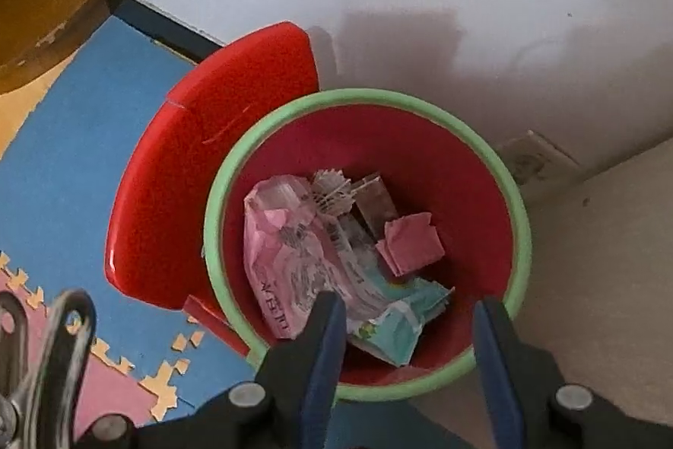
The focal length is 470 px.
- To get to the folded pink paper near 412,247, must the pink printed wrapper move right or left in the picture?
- right
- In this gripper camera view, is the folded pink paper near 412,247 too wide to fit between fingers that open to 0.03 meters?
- yes
